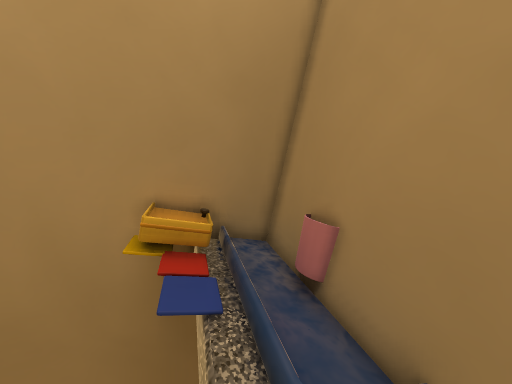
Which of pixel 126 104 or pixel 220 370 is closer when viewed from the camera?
pixel 220 370

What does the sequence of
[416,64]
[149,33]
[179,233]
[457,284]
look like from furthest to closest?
[149,33] → [179,233] → [416,64] → [457,284]

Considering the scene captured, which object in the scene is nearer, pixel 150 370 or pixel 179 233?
pixel 179 233

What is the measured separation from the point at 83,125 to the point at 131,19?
0.702 feet

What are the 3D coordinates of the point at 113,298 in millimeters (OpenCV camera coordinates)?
(-310, 232, 451)

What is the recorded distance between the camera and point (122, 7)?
1.228 ft

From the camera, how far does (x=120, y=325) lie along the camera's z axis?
0.465m

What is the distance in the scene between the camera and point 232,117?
46.4 cm

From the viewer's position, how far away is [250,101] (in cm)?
47.0

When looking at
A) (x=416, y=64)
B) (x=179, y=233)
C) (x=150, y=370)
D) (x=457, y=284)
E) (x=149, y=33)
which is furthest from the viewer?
(x=150, y=370)

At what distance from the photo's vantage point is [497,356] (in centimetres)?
14.5

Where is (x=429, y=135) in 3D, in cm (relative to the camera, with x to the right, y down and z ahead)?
(17.7, -5.8, 21.1)

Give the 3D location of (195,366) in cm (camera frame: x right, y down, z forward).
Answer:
(-15.7, 45.4, 53.9)

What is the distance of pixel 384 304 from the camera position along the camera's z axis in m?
0.224

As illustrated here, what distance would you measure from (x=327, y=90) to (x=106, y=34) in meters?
0.416

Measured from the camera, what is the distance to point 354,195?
0.950 ft

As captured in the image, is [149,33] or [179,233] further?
[149,33]

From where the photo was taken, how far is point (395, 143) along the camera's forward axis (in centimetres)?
24.5

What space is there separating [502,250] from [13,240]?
669 millimetres

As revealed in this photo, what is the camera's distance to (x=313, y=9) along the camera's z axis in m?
0.479

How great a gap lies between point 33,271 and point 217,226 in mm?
357

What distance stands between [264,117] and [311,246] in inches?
12.36

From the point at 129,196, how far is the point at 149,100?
19.8 centimetres
